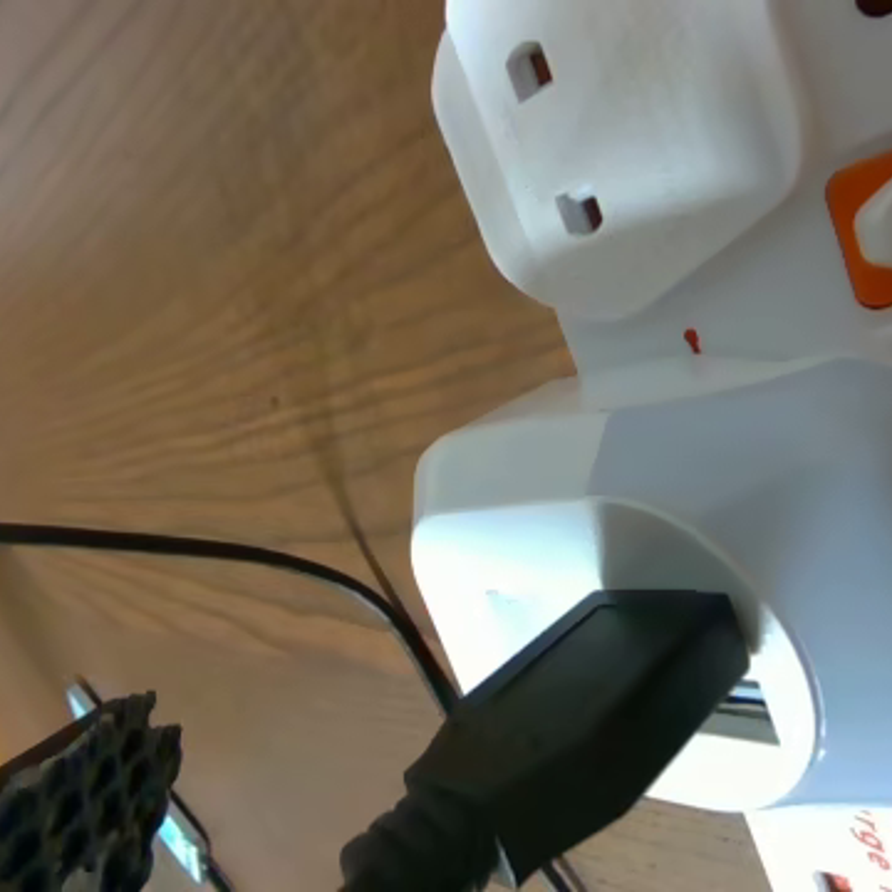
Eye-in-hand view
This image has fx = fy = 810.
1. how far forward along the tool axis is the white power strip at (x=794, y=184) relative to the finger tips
0.018 m
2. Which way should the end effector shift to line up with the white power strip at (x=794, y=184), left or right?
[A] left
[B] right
[B] right
